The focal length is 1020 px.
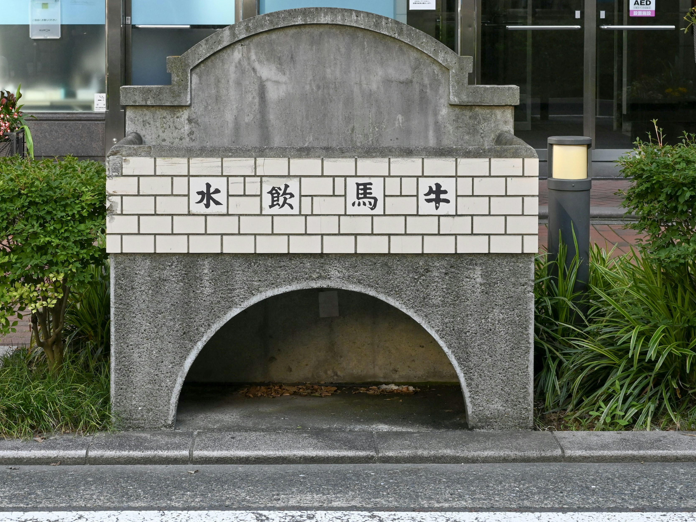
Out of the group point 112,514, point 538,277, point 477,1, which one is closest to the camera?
point 112,514

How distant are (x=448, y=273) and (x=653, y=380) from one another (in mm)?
1306

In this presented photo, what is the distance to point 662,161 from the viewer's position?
17.2ft

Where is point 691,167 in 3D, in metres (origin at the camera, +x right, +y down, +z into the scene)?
(1.72, -0.47, 5.13)

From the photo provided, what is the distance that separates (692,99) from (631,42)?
1.10 metres

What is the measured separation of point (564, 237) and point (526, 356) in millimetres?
1050

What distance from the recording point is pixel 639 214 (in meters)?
5.51

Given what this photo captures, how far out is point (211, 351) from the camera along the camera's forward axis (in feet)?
20.0

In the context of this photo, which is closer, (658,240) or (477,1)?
(658,240)

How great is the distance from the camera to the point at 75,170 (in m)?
5.45

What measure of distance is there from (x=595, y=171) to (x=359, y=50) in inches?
303

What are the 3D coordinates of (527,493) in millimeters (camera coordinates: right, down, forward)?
(783, 1013, 4457)

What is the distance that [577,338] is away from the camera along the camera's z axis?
556 cm

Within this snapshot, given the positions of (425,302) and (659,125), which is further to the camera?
(659,125)

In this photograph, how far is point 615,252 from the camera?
8585 mm

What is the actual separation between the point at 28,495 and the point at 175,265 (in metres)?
1.28

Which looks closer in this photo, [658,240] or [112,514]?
[112,514]

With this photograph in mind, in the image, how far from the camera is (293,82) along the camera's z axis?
19.5 ft

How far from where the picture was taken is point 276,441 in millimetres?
4946

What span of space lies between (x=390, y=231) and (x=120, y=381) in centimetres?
154

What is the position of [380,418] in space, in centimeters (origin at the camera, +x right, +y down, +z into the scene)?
(17, 83, 543)

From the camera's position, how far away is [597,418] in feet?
17.4

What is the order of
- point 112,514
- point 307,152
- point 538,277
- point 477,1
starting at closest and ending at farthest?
1. point 112,514
2. point 307,152
3. point 538,277
4. point 477,1
